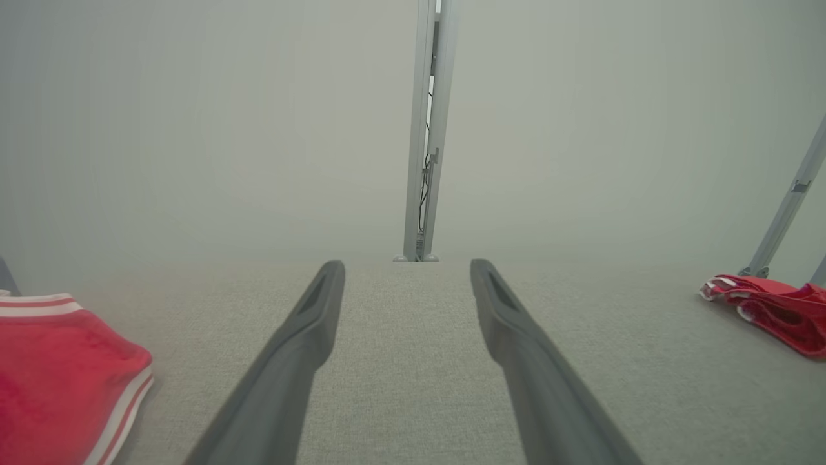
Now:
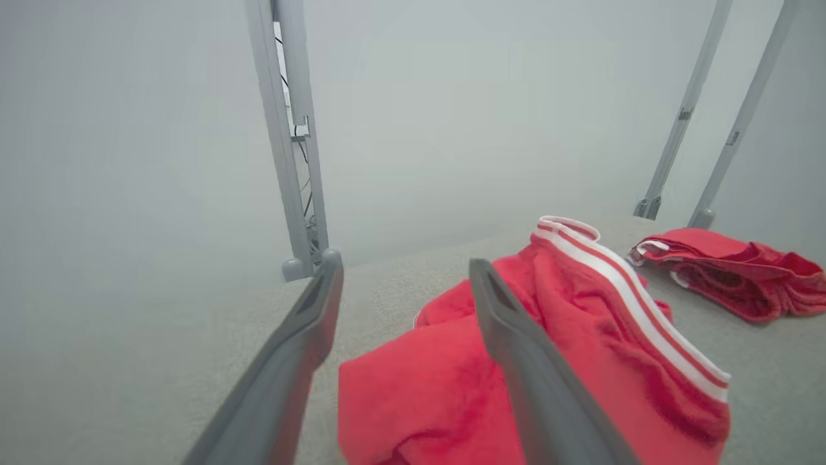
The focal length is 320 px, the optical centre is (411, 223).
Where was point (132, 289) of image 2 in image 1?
[289, 256]
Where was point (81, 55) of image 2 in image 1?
[306, 92]
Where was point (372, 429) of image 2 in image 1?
hidden
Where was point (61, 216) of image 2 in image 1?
[263, 195]
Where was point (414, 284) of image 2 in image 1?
[510, 277]
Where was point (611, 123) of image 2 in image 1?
[713, 186]
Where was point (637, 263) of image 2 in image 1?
[708, 298]
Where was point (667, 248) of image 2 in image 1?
[734, 284]
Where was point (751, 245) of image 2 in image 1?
[807, 286]
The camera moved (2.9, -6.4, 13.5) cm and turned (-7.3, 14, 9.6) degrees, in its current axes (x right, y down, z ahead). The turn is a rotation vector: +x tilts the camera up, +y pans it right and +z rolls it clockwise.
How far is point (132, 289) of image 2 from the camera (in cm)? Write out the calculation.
Same point in image 1: (289, 256)
Lens distortion: too large to triangulate
Depth by eye ≈ 53.7 cm
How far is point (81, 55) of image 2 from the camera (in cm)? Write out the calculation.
Same point in image 1: (306, 92)
Lens distortion: too large to triangulate
Depth by eye ≈ 38.3 cm
